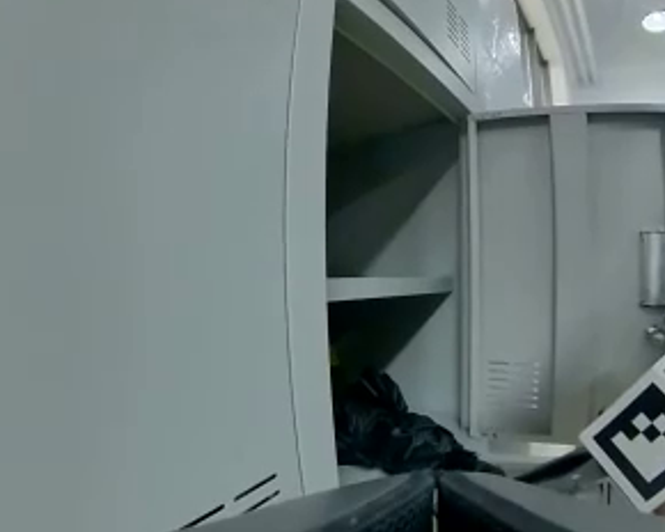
Are the camera and the surface at (501, 510) separated by more than 40 millimetres? Yes or no?
yes
Roughly how far is the surface at (473, 159) from the surface at (159, 198) in the actual scene? (Unit: millimeters) Digits only.
363
What distance separates the surface at (264, 283) from the camera? (Unit: millimeters) Digits only.
196
how far apart the surface at (264, 283) and the surface at (232, 106)
(Unit: millimeters) Digits only.
93
